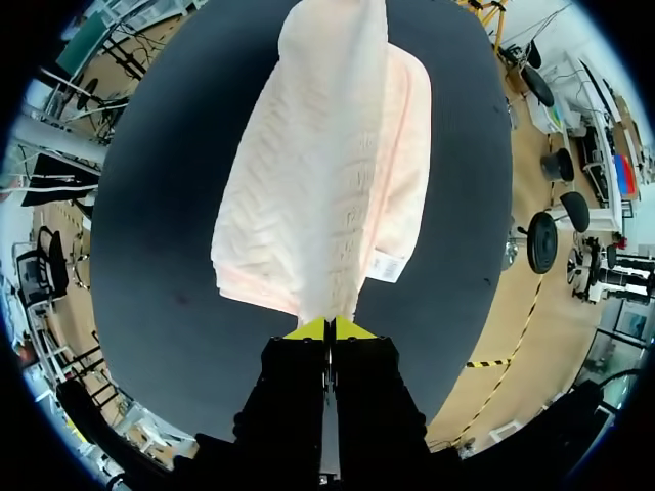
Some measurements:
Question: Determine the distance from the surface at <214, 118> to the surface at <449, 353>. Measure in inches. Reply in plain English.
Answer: About 18 inches apart.

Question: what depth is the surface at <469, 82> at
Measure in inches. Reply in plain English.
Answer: I'd estimate 9 inches.

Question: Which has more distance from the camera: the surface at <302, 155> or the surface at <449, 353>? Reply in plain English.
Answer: The surface at <449, 353>, I'd say.

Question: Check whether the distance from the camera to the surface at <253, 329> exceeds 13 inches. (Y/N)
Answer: N.

